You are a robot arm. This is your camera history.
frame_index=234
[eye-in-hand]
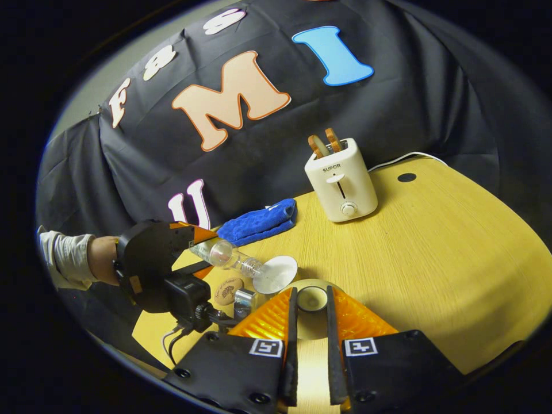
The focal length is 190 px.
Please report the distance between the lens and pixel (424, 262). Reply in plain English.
Approximately 19.8cm.

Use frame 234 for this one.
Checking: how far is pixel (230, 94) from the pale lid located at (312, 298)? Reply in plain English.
My estimate is 71.4cm.

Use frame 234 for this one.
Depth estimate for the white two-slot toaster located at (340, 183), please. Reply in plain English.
Looks like 35.5cm.

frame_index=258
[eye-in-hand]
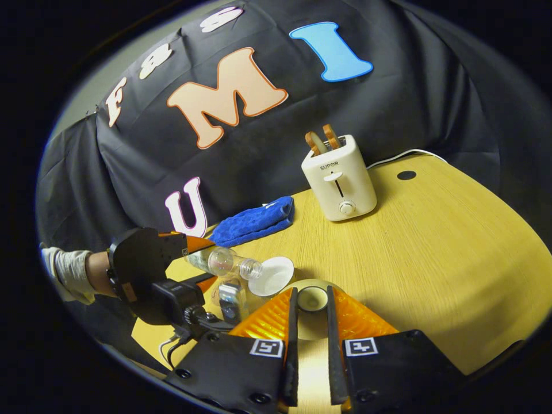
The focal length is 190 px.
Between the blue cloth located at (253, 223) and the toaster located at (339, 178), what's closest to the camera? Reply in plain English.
The toaster is in front.

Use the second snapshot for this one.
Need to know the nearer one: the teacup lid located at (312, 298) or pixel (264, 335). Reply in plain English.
Pixel (264, 335).

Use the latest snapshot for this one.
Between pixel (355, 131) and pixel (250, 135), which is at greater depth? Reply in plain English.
Pixel (250, 135) is the more distant one.

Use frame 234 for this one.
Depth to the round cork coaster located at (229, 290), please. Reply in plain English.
Looks like 38.6cm.

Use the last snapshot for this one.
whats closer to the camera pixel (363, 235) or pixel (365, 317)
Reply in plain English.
Pixel (365, 317), I think.

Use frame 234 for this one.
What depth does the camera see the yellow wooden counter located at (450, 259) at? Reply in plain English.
Roughly 16.8cm.

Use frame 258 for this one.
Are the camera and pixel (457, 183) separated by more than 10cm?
Yep.

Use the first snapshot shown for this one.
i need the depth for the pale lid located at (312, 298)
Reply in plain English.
Somewhere near 12.5cm.

